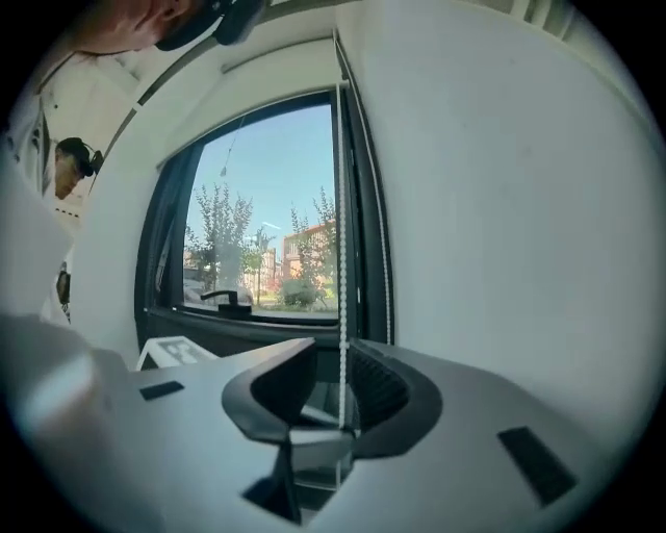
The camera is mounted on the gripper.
<question>Of the dark handle located at (x=231, y=299) and the spot at (x=368, y=356), is the latter farther from the camera? Reply YES or NO.</question>
<answer>NO</answer>
<question>Which of these is closer to the viewer: the spot at (x=260, y=332) or the spot at (x=289, y=380)? Answer in a sentence.</question>
<answer>The spot at (x=289, y=380) is in front.</answer>
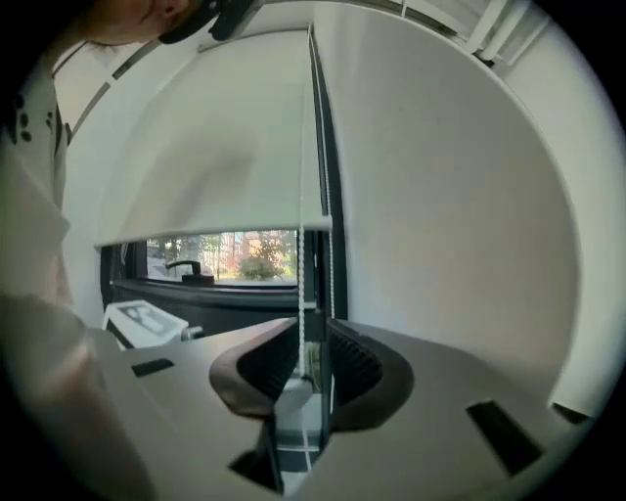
<question>Of the spot at (x=251, y=201) and the spot at (x=194, y=311), is the latter farther from the camera? Reply YES or NO.</question>
<answer>YES</answer>
